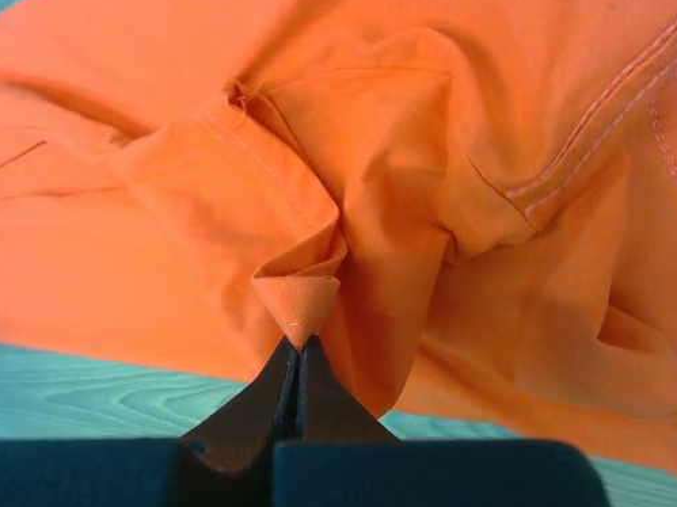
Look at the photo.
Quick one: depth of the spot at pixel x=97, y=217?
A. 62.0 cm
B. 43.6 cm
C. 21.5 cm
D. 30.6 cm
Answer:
D
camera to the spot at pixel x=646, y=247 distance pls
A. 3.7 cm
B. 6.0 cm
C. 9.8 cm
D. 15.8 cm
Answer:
D
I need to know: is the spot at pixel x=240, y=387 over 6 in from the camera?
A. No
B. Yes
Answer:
B
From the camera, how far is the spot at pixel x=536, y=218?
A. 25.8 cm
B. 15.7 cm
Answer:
B
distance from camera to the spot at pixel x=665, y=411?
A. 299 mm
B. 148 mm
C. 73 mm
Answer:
B
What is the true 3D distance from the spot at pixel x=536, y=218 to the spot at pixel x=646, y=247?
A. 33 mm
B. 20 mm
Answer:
A
